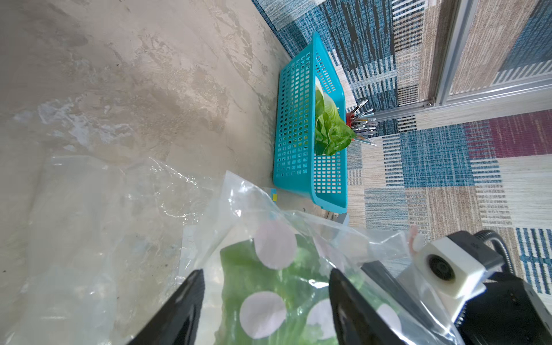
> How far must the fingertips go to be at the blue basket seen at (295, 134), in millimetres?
Approx. 318 mm.
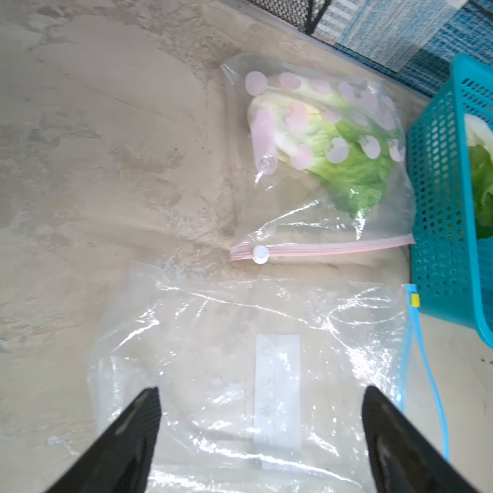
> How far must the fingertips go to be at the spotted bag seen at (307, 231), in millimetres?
Approx. 228 mm.
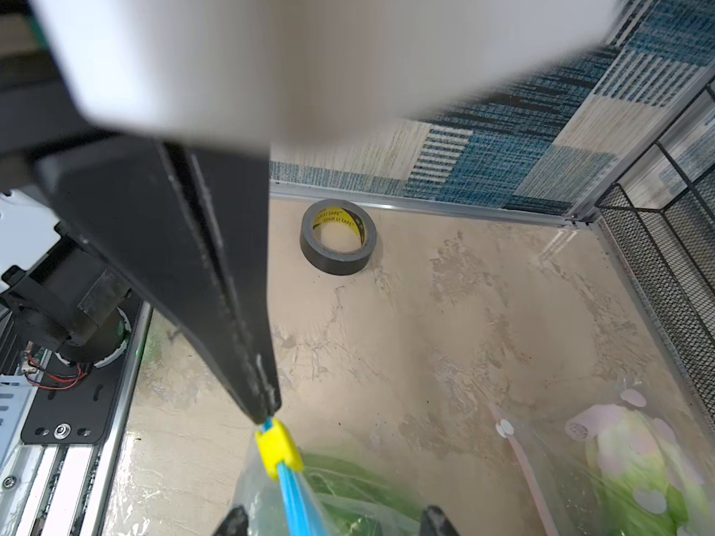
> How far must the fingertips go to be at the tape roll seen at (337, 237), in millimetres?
Approx. 413 mm.
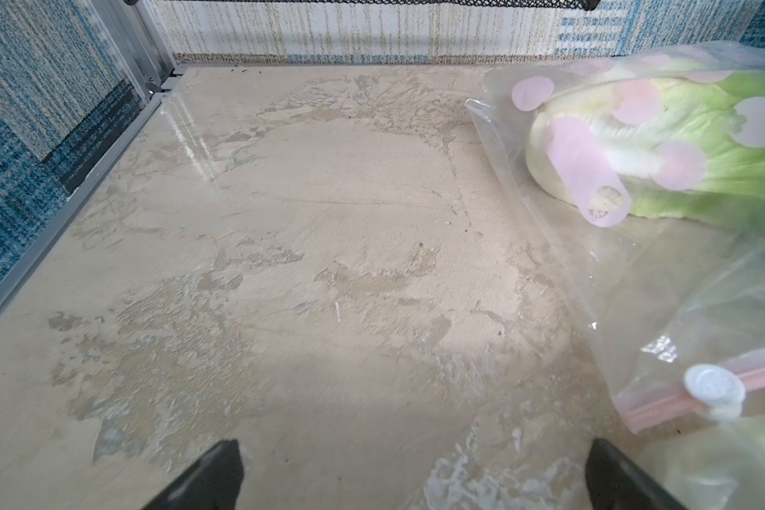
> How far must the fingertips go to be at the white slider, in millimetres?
Approx. 107 mm.
